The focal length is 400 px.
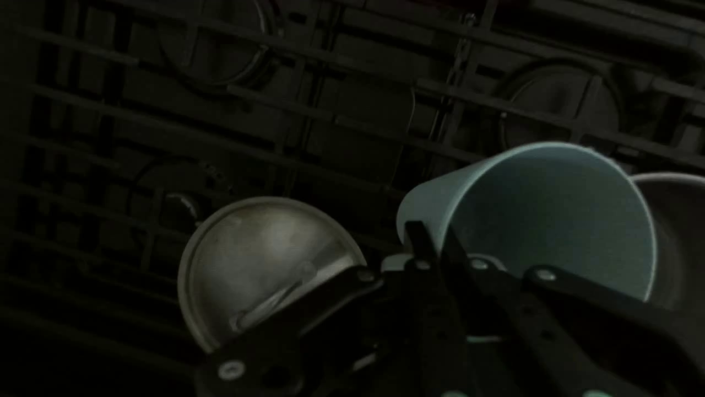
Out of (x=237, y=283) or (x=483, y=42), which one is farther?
(x=237, y=283)

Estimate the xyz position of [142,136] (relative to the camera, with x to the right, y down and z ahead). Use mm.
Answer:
(-225, -68, 430)

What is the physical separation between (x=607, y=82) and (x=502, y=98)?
0.096 meters

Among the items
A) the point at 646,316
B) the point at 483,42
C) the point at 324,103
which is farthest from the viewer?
the point at 324,103

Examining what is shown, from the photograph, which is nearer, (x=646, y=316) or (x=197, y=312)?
(x=646, y=316)

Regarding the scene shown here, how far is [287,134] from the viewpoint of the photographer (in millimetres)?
381

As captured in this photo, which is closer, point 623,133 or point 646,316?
point 646,316

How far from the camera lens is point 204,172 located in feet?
1.411

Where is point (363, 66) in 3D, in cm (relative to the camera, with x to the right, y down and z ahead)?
(0.8, -12.0, 36.0)

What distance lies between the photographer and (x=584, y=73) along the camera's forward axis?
0.378 meters

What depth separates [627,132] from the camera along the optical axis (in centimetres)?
38.3

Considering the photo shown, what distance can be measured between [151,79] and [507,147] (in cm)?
36.9

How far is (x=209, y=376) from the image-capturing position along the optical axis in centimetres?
8.2

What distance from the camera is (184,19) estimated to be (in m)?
0.366

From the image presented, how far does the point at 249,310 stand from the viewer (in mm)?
400

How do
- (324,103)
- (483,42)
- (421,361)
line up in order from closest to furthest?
(421,361) → (483,42) → (324,103)

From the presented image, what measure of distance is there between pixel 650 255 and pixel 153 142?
435 mm

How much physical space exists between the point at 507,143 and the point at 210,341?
0.354 meters

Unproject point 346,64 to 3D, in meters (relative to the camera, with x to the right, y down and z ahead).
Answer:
(-0.007, -0.121, 0.360)

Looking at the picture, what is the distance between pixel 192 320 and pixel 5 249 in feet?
0.840

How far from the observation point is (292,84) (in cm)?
36.7

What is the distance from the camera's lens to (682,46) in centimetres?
36.3

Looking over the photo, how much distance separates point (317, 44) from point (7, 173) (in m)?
0.379
